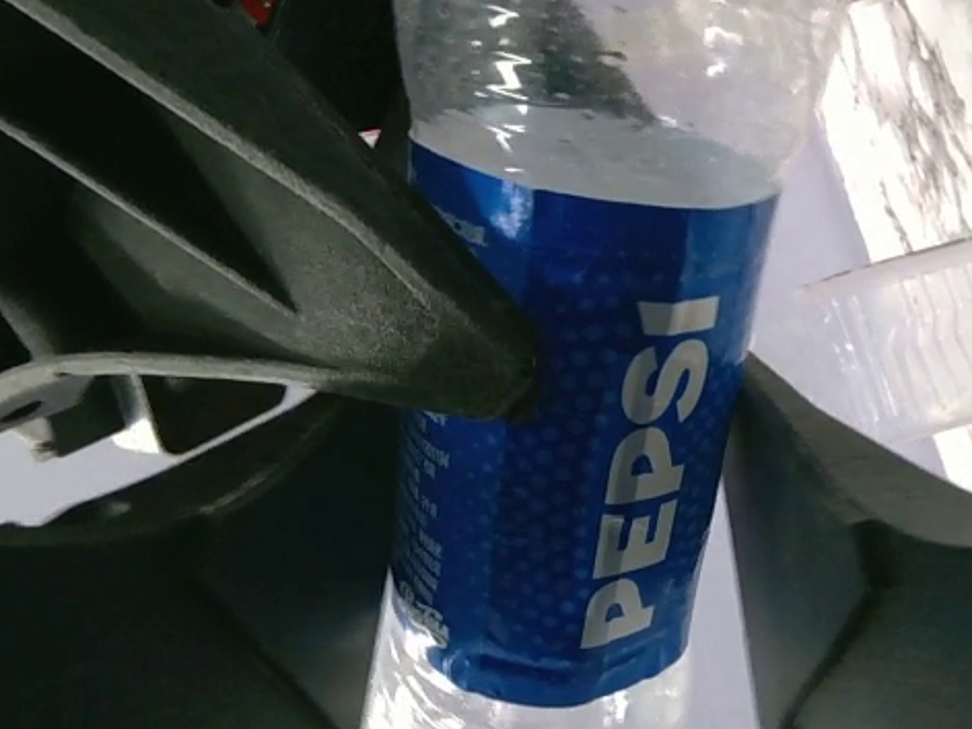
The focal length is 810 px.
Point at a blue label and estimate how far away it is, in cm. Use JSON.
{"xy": [550, 534], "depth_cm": 10.4}
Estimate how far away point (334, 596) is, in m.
0.10
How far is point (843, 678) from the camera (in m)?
0.07
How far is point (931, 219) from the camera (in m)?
0.58
